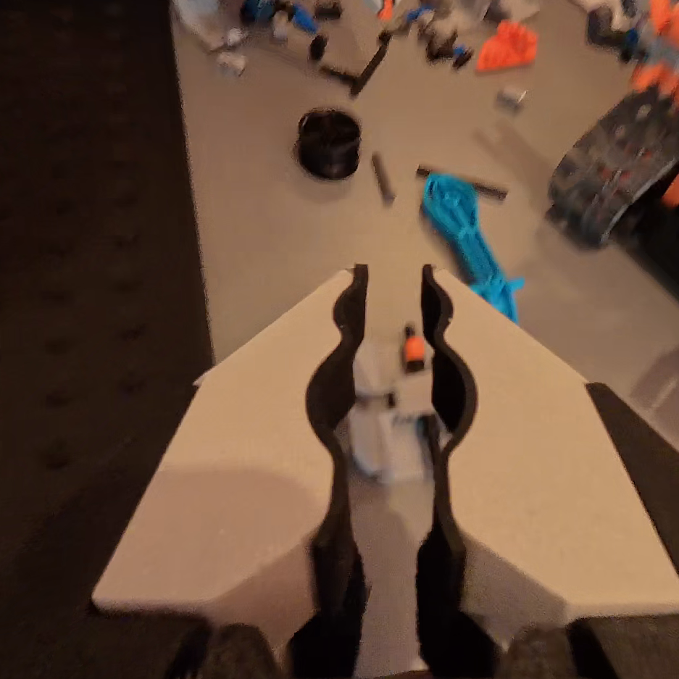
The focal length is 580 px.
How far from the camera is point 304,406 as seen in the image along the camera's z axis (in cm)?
9.1

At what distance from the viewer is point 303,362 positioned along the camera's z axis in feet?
0.33

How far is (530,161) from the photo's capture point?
0.30 meters

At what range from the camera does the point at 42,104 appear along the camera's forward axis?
278mm

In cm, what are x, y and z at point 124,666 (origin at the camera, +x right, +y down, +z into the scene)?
(-2.0, 3.2, 6.0)

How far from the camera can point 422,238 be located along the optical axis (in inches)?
10.79

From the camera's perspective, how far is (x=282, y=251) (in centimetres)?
26.8

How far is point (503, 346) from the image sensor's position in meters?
0.10

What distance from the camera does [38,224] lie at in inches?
9.62

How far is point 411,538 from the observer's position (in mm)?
206
